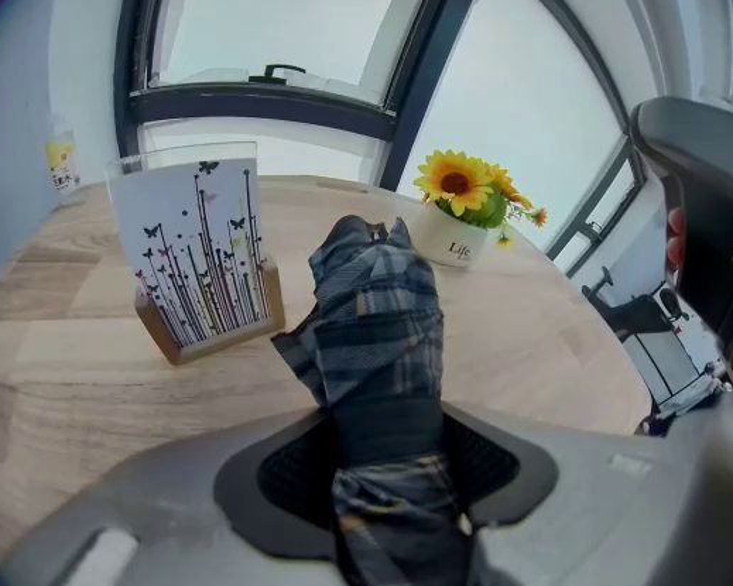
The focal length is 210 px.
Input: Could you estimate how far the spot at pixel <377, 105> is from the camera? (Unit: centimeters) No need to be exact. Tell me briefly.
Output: It's roughly 57 cm from the lens.
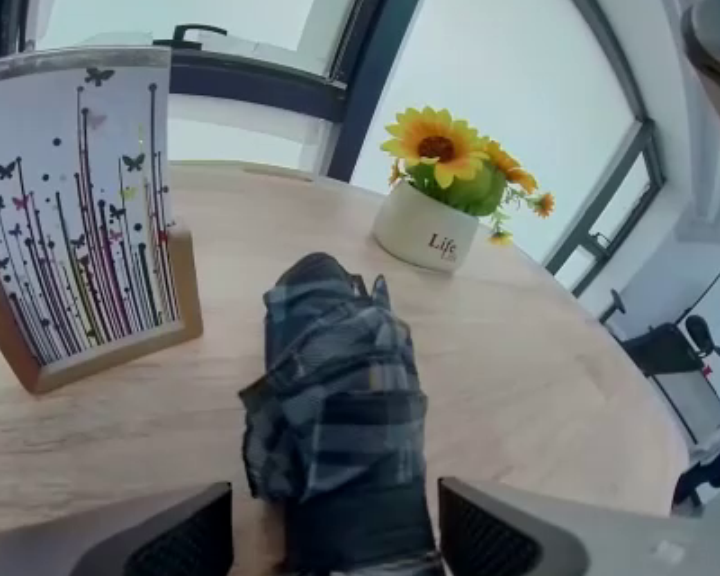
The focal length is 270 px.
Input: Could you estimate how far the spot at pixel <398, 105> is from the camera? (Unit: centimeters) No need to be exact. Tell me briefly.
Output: It's roughly 77 cm from the lens.
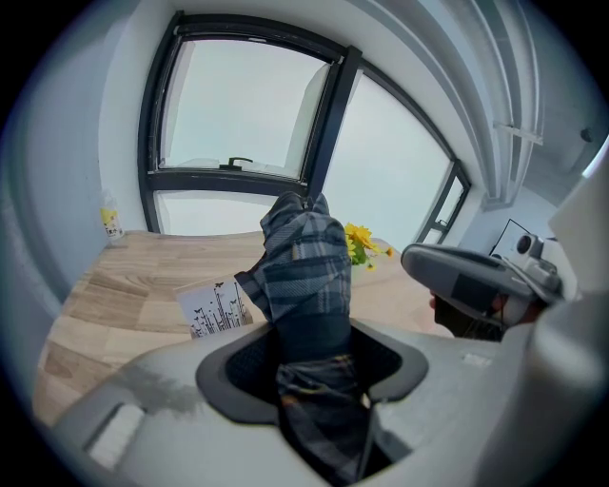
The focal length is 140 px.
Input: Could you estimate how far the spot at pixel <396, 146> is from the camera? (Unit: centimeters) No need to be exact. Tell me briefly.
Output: It's roughly 83 cm from the lens.
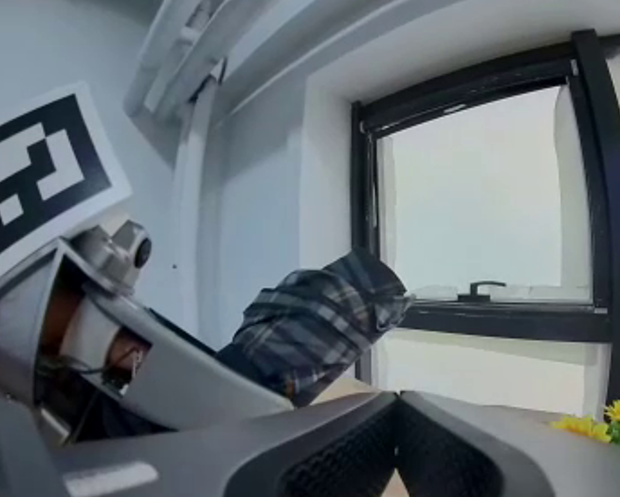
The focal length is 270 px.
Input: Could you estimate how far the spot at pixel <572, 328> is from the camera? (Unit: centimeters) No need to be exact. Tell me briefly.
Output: It's roughly 48 cm from the lens.
